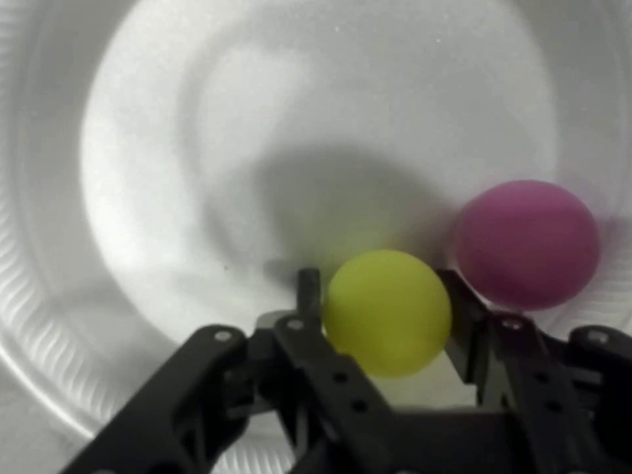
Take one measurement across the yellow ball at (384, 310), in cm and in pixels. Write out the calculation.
Real size ≈ 4.0 cm
Endpoints: (335, 272), (439, 352)
Apparent size = √((439 − 335)² + (352 − 272)²) = 131 px
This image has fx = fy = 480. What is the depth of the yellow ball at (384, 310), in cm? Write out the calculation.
Distance = focal length × real size ÷ apparent size = 480 × 4.0 ÷ 131 = 14.7 cm
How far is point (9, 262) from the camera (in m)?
0.15
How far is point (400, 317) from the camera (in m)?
0.14
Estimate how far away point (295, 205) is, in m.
0.16
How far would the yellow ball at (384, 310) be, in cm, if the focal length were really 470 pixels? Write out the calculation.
Distance = focal length × real size ÷ apparent size = 470 × 4.0 ÷ 131 = 14.4 cm
